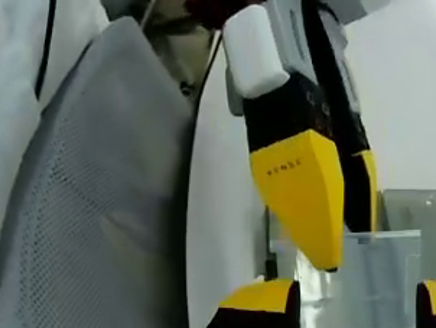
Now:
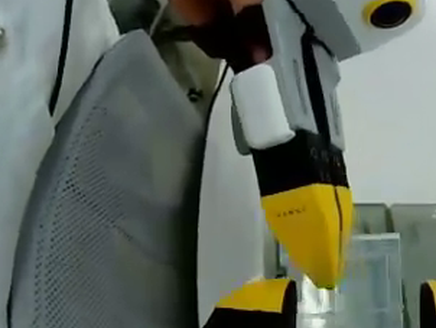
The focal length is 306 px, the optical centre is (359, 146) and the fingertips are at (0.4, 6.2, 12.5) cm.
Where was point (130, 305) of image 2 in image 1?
[120, 295]
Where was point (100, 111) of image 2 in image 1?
[88, 97]
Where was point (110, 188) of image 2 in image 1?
[98, 175]
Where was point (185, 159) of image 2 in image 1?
[175, 147]
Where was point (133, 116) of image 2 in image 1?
[122, 102]
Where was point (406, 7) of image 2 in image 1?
out of view
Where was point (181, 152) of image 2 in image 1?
[171, 139]
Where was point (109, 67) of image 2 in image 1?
[97, 53]
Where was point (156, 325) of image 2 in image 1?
[146, 316]
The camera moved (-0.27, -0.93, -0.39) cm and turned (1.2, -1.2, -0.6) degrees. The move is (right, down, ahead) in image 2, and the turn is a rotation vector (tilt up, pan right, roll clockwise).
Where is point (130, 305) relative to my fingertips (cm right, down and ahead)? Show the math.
Match in image 1: (120, 295)
Lens distortion: too large to triangulate
Estimated depth ~ 17.9 cm
Right of the camera ~ -19.5 cm
Down from the camera ~ 13.5 cm
Offset = (right, down, depth) - fingertips = (-19.5, 13.5, 17.9) - (0.4, 6.2, 12.5) = (-19.9, 7.3, 5.4) cm
If I closed now, would that point be between the fingertips? no
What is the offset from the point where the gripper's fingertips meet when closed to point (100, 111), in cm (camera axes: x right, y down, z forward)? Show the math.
Match in image 1: (88, 97)
Lens distortion: too large to triangulate
Estimated depth ~ 17.7 cm
Right of the camera ~ -20.6 cm
Down from the camera ~ -2.7 cm
Offset = (right, down, depth) - fingertips = (-20.6, -2.7, 17.7) - (0.4, 6.2, 12.5) = (-21.0, -8.9, 5.2) cm
If I closed now, would that point be between the fingertips? no
